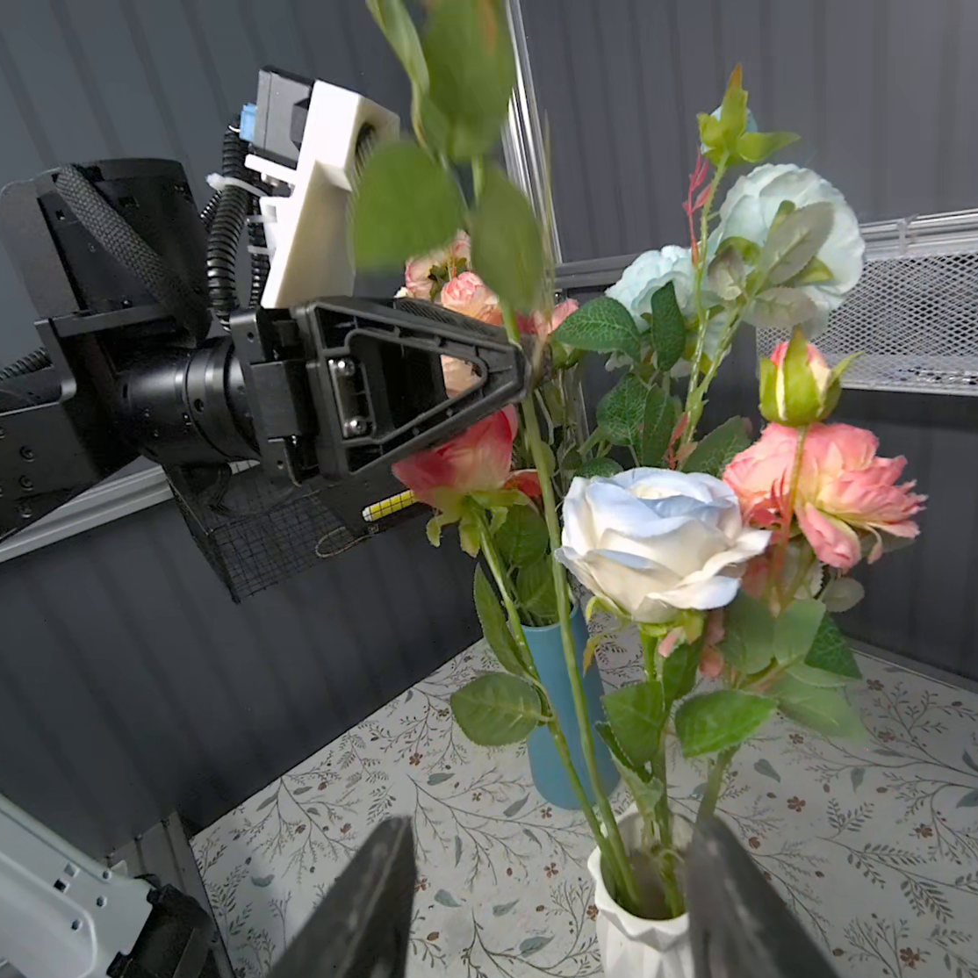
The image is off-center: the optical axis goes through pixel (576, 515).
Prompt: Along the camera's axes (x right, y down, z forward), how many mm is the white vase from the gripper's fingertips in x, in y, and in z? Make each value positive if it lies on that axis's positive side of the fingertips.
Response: (47, 151, 197)

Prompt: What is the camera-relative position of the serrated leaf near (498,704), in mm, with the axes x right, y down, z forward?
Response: (-26, 86, 285)

